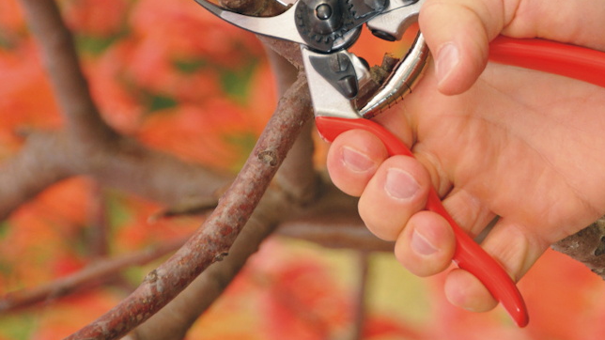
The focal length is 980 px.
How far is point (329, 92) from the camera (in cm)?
37.6
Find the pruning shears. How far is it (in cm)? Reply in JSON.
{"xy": [388, 18], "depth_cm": 39.6}
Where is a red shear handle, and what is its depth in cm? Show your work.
Location: (463, 240)
Edge pixels: (332, 116), (527, 319)
Span in the image = sqrt((527 - 332)^2 + (319 - 116)^2) = 281 px
Actual span ≈ 11.0 cm
Depth = focal length * actual span / span in the image = 980 * 11.0 / 281 = 38.4 cm
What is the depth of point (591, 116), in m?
0.434
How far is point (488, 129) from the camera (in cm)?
43.7
